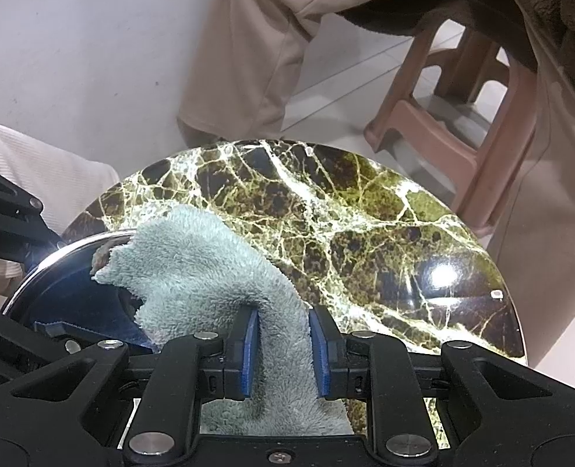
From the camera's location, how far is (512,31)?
0.552 metres

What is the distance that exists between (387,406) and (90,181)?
23.66 inches

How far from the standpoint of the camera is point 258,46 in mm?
669

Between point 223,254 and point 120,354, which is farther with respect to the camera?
point 223,254

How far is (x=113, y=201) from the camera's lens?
11.09 inches

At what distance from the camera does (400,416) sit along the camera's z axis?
0.068 m

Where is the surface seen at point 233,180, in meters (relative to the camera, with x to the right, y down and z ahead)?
(-0.037, -0.036, 0.295)

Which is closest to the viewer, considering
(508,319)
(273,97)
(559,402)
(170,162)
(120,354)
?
(559,402)

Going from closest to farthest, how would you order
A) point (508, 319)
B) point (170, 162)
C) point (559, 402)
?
point (559, 402) → point (508, 319) → point (170, 162)

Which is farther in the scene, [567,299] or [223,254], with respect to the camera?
[567,299]

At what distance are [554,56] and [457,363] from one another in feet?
1.666

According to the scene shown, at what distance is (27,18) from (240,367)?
0.640 meters

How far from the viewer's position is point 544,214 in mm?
457

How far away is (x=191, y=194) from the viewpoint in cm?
28.8

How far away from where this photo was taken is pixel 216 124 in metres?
0.824

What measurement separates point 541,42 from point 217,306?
53.6 centimetres

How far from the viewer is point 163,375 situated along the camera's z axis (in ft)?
0.271

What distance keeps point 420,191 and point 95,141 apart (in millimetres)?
661

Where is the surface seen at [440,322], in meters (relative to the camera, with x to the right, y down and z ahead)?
(0.091, 0.054, 0.247)

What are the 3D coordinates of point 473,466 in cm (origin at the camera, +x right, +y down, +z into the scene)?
(2.7, 3.4, 5.3)

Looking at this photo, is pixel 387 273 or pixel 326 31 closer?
pixel 387 273

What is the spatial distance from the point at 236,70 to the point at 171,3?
0.169 meters

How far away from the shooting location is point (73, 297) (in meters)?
0.175
